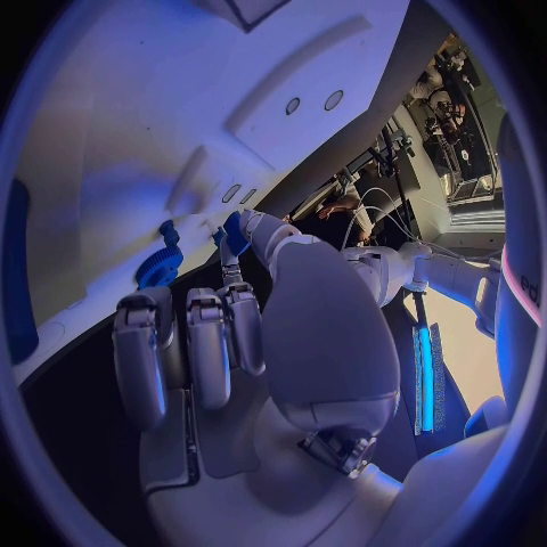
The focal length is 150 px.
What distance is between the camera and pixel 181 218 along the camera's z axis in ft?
0.414

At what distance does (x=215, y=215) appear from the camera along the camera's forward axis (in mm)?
174

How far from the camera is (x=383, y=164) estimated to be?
1.796 ft

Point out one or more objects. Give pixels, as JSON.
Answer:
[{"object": "small blue peg", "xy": [236, 233]}]

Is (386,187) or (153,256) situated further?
(386,187)

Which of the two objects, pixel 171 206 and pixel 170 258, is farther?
pixel 170 258

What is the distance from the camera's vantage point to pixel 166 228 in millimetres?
113

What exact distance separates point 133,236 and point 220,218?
11.1 centimetres

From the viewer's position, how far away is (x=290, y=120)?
0.309ft

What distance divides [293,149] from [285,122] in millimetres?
53

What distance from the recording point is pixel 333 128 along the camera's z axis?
145 millimetres

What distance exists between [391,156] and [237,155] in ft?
2.593

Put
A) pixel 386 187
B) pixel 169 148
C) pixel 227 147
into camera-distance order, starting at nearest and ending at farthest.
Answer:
pixel 169 148 < pixel 227 147 < pixel 386 187

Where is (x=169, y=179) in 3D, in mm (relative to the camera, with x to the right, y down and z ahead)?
(-64, -48, 79)

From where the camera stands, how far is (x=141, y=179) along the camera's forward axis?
0.062m

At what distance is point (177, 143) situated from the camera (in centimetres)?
6.2

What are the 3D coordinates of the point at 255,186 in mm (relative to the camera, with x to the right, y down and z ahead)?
(-16, -80, 165)

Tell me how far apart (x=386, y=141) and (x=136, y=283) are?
2.987 feet
